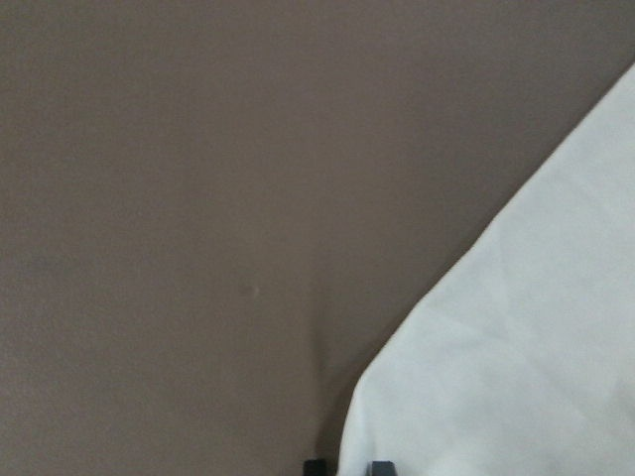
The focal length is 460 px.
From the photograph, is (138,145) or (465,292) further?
(465,292)

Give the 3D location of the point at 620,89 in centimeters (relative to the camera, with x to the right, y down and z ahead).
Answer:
(10.4, -5.2, 15.7)

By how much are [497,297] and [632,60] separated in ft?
0.310

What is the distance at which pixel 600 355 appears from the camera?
16.8 cm

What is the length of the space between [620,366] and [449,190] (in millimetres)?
94

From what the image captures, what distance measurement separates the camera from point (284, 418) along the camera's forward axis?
0.154m

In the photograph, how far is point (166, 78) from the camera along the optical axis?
0.134 meters

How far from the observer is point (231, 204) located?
14.2 cm

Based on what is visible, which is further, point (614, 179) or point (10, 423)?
point (614, 179)

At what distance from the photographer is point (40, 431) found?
0.463 feet

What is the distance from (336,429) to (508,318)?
0.071 meters

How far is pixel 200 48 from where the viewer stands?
0.135 metres

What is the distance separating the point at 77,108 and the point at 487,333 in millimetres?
148

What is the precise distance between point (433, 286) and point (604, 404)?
82 mm

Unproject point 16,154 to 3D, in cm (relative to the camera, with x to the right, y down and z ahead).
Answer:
(-8.6, -2.5, 13.0)

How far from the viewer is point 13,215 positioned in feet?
0.434

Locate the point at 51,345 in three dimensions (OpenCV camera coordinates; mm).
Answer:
(-80, 32, 138)

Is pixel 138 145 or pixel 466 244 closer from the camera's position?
pixel 138 145

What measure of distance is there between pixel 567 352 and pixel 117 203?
16.0 cm

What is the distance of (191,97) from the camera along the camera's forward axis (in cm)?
13.6

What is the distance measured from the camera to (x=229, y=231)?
0.469ft
